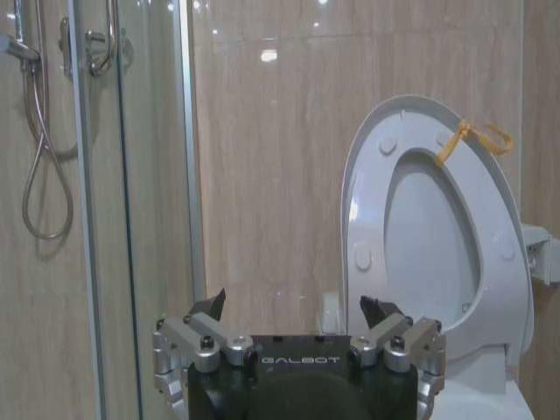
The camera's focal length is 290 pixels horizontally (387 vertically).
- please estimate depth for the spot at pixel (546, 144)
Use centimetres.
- 86.0 centimetres
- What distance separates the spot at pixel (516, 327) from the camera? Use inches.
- 23.1 inches
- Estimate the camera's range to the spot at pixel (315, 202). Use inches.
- 37.6 inches
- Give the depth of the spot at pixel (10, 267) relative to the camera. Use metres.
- 0.998 metres
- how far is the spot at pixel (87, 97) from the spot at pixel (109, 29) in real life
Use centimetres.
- 12.4 centimetres
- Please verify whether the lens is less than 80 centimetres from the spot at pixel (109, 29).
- yes
